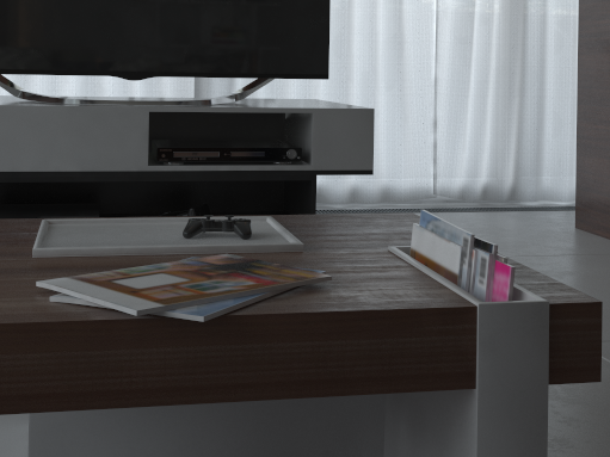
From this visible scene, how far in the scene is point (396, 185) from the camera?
484 centimetres

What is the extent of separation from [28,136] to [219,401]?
76.1 inches

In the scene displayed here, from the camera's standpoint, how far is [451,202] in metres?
4.97

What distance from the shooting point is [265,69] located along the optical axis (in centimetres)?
332

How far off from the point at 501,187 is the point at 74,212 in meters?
2.41

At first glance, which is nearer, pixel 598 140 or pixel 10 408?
pixel 10 408

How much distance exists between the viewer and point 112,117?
120 inches

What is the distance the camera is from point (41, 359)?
1.21m

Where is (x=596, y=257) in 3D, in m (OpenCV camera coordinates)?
(0.99, 0.10, 3.61)

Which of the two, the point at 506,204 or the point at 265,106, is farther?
the point at 506,204

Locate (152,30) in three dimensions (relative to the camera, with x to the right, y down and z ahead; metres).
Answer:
(-0.47, -0.61, 3.23)

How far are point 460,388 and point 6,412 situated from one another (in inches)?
20.6

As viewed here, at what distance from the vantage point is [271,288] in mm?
1337

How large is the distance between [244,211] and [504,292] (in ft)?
7.57

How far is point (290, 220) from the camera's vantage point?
1993mm

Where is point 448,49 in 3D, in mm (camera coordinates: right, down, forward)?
(665, -824, 4823)

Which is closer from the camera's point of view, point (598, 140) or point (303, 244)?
point (303, 244)

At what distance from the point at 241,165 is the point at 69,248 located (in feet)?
5.17

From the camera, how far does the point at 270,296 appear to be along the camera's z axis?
4.42 ft

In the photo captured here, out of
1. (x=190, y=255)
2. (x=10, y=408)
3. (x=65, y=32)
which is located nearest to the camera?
(x=10, y=408)

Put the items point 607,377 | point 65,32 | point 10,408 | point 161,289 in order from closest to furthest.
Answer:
1. point 10,408
2. point 161,289
3. point 607,377
4. point 65,32

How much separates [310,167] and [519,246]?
39.6 inches

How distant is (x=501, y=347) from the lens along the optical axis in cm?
131
